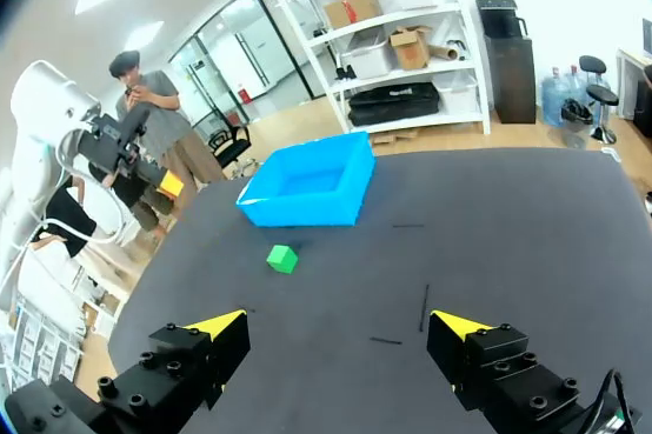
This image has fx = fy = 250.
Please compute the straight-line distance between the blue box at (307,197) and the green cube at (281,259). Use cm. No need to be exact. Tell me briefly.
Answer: Going straight from the blue box at (307,197) to the green cube at (281,259) covers 10 centimetres.
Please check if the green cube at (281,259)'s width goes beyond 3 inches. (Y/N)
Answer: N
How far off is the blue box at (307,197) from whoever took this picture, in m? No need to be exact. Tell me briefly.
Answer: From the lens, the blue box at (307,197) is about 0.36 metres away.
